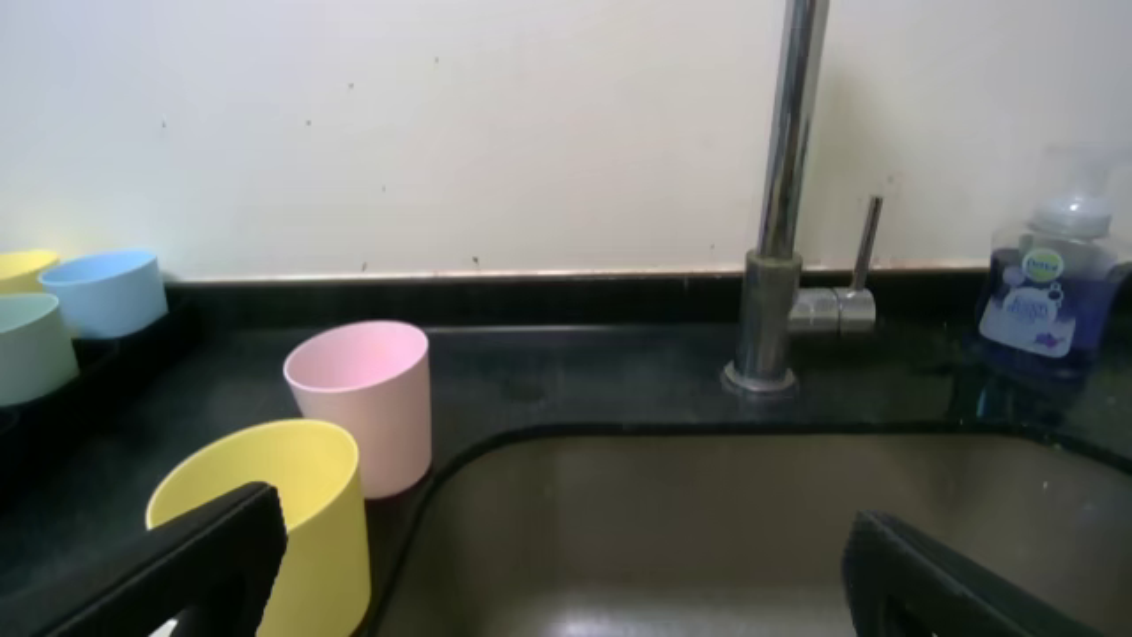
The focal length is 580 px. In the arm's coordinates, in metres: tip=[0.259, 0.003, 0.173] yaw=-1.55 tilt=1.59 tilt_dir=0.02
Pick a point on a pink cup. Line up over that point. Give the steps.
Pink cup: pixel (361, 406)
Spot straight below the gripper: below the picture
Error right in the picture ≈ -0.111 m
Error up in the picture ≈ 0.165 m
Picture right, in the arm's axes = (cos(yaw), sin(yaw)) = (cos(-1.55), sin(-1.55)) = (0.021, -1.000)
Picture up, in the arm's axes = (-sin(yaw), cos(yaw)) = (1.000, 0.021)
Move = error right × picture right + error up × picture up = -0.111 × (0.021, -1.000) + 0.165 × (1.000, 0.021) = (0.163, 0.114) m
New position = tip + move = (0.259, 0.003) + (0.163, 0.114) = (0.422, 0.117) m
Distance to move = √(0.163² + 0.114²) = 0.199 m
Lined up to begin with (within 0.02 m)? 0.199 ≥ 0.02, so no
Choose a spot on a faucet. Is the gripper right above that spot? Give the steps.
Faucet: pixel (777, 195)
Spot straight below the gripper: below the picture
Error right in the picture ≈ 0.126 m
Error up in the picture ≈ 0.287 m
Picture right, in the arm's axes = (cos(yaw), sin(yaw)) = (cos(-1.55), sin(-1.55)) = (0.021, -1.000)
Picture up, in the arm's axes = (-sin(yaw), cos(yaw)) = (1.000, 0.021)
Move = error right × picture right + error up × picture up = 0.126 × (0.021, -1.000) + 0.287 × (1.000, 0.021) = (0.290, -0.120) m
New position = tip + move = (0.259, 0.003) + (0.290, -0.120) = (0.549, -0.117) m
Distance to move = √(0.290² + (-0.120)²) = 0.314 m
Lined up (within 0.02 m)? 0.314 ≥ 0.02, so no
